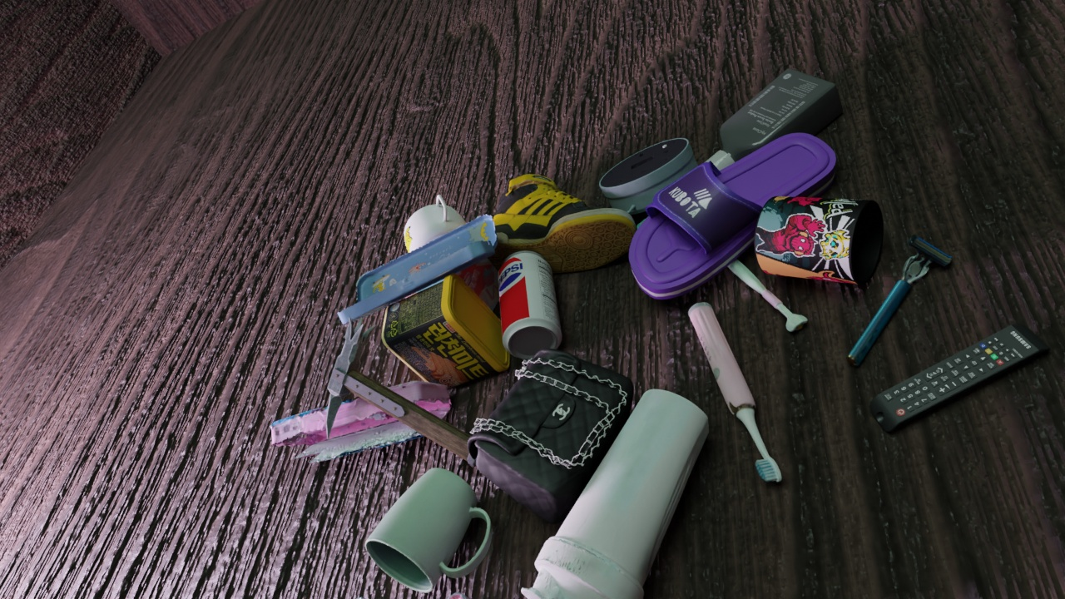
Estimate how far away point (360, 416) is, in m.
0.908
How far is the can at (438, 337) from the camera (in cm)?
92.8
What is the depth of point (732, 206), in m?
0.799
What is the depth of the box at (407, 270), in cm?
94.9
